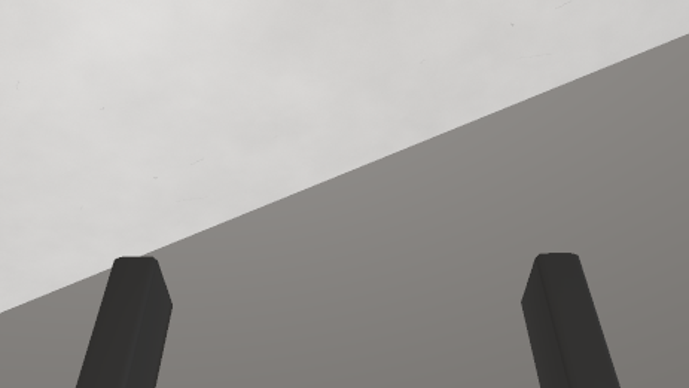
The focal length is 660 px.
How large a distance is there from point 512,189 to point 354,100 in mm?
1369

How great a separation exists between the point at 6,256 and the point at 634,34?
435 millimetres

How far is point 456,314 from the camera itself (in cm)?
214.6

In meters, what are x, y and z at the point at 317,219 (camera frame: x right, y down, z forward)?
(-0.067, 0.063, 1.667)

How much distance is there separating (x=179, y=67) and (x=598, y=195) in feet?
5.305

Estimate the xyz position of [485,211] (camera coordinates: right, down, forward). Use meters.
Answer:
(0.375, 0.047, 1.754)

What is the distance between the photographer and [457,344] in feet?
7.565

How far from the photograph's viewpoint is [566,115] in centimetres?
152.1

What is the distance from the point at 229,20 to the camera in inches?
13.54

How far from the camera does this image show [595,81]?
57.18 inches

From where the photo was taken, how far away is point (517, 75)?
0.404 meters

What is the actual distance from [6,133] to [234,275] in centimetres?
144.3

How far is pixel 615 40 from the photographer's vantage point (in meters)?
0.396

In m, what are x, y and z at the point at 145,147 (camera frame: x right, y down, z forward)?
(-0.121, -0.028, 0.402)

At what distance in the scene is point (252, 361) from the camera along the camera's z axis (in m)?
2.170

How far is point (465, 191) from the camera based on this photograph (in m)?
1.674
